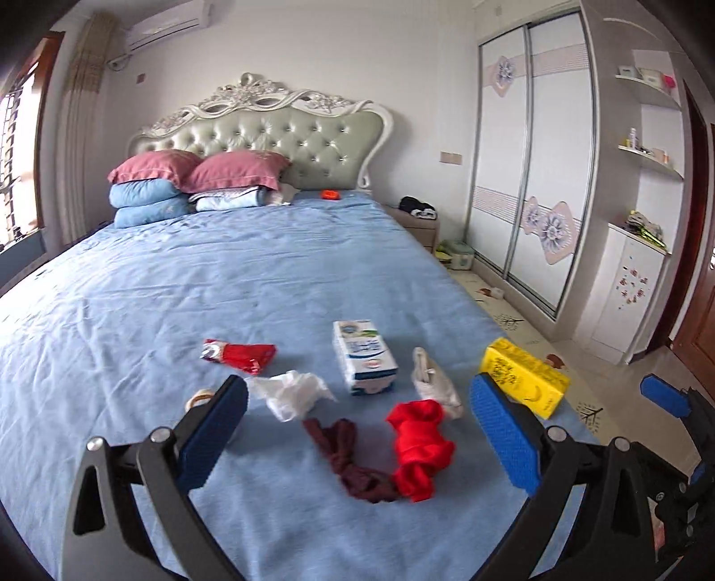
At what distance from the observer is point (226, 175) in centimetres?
129.8

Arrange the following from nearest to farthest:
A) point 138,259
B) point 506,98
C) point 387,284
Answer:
point 387,284 → point 138,259 → point 506,98

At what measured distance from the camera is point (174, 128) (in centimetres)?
141.1

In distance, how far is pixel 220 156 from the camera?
133.7cm

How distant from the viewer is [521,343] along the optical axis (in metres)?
1.26

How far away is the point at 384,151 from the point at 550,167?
3.935 ft

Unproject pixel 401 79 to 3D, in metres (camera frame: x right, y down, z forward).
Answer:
(0.321, -1.672, 1.564)

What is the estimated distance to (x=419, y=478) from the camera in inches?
6.88

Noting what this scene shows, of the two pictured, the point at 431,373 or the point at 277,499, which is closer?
the point at 277,499

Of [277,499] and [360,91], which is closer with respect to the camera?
[277,499]

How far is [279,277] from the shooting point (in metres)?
0.58

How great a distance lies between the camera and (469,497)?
0.609 feet

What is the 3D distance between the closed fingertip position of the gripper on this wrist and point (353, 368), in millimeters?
165

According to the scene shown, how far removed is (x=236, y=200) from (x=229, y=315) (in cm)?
117.0

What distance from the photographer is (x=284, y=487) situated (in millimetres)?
196

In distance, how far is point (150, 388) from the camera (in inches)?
10.69

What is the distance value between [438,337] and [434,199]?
6.382ft

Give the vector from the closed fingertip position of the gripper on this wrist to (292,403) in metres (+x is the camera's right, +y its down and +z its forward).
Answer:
(-0.064, 0.065, 0.120)

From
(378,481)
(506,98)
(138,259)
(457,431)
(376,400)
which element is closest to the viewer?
(378,481)

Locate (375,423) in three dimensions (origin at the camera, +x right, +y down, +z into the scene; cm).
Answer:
(1.7, 12.8, 26.9)

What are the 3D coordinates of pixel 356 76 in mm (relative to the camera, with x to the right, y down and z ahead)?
(-16, -1648, 1525)

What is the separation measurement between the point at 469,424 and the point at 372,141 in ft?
6.27

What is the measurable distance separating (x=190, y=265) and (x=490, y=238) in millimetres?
1942

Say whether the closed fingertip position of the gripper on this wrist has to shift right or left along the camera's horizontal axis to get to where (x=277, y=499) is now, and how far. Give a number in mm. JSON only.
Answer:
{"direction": "left", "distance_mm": 70}

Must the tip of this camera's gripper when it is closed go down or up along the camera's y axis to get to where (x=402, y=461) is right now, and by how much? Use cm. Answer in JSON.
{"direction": "down", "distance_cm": 9.6}

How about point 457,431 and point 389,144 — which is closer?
point 457,431

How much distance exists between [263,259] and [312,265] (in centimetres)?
13.6
